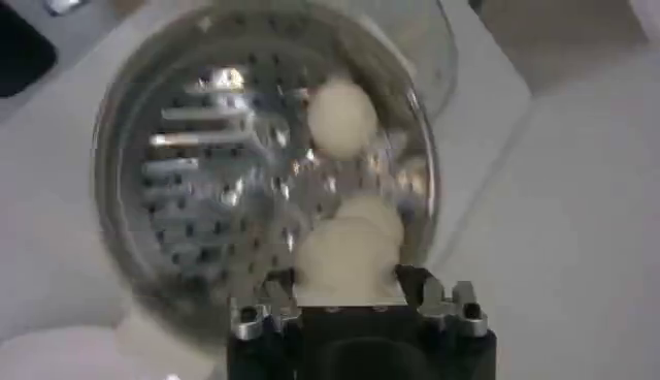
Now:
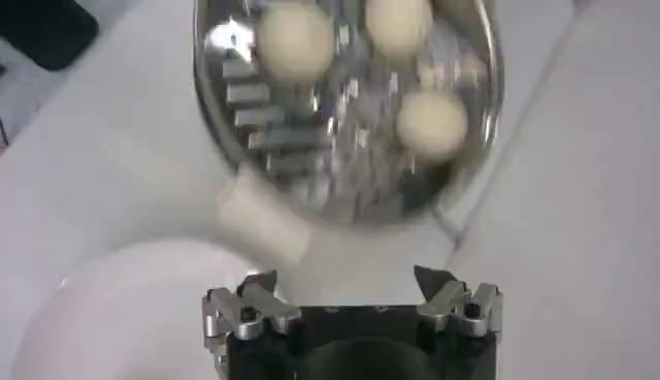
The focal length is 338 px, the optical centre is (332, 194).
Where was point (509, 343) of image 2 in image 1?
out of view
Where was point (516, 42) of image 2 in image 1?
[474, 124]
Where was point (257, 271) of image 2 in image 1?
[177, 358]
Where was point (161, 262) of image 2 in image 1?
[64, 349]
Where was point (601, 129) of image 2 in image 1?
[544, 228]
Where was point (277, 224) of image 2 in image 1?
[176, 351]
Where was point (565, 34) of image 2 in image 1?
[521, 118]
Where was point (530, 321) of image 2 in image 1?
out of view
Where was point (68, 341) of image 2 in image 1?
out of view
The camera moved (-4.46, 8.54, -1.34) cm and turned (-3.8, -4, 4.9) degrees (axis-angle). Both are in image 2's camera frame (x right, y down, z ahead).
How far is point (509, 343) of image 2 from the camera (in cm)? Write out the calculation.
In image 1: out of view, so can't triangulate
Estimated depth ~ 40.8 cm
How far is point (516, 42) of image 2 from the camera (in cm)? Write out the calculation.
In image 1: (474, 124)
Lens distortion: small
Corrected for the turn = (474, 124) rotated by (3.8, 4, -4.9) degrees = (498, 84)
Shift in y = 84 - 42 = 42 px
Pixels from centre = 84 - 194 = -110 px
Depth = (focal length * move down - pixels from centre * move ahead) / shift = (338 * 8.54 - (-110) * (-1.34)) / 42 = (2886.52 - 147.4) / 42 = 2739.12 / 42 = 65.2 cm
